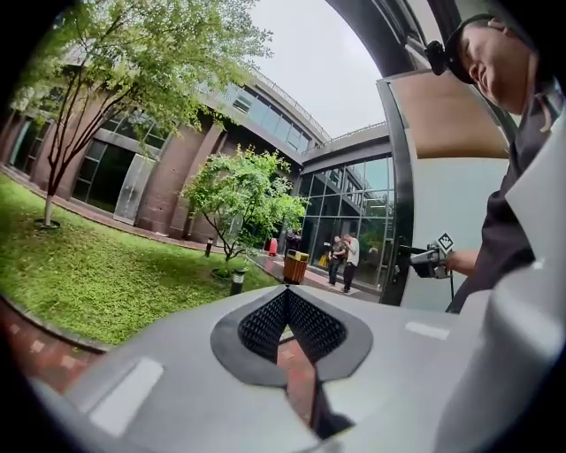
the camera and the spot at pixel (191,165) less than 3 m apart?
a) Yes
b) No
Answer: b
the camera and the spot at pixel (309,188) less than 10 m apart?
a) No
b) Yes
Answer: b
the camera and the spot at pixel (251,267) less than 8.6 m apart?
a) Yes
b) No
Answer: a
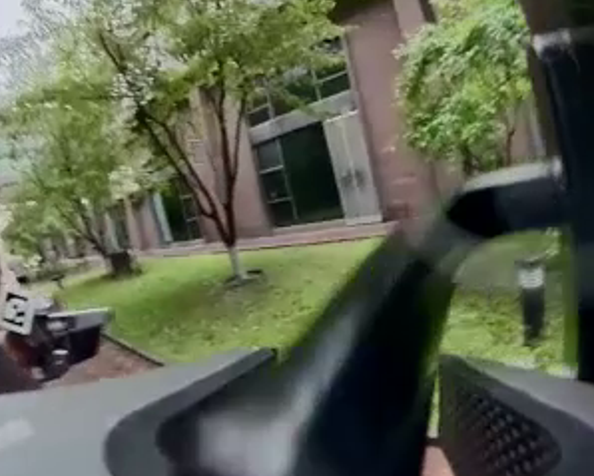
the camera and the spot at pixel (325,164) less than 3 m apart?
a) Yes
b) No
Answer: b
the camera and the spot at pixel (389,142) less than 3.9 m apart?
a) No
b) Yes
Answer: a
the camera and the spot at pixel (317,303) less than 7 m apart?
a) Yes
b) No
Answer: a
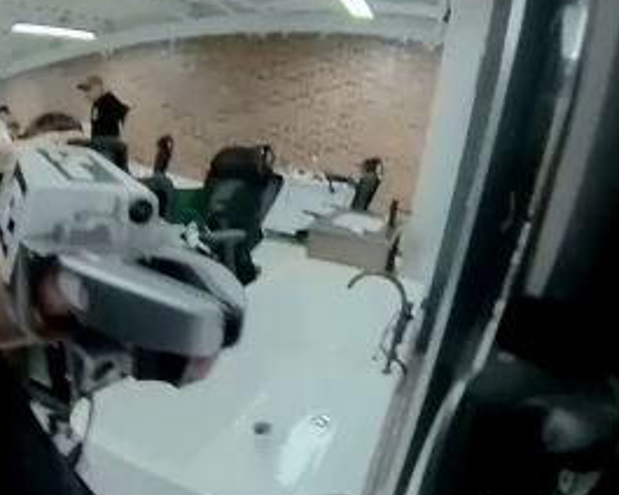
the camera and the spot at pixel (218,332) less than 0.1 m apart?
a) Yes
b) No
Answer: b
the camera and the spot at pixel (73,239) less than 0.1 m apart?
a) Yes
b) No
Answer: b
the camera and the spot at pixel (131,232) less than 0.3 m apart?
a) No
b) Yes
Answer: b
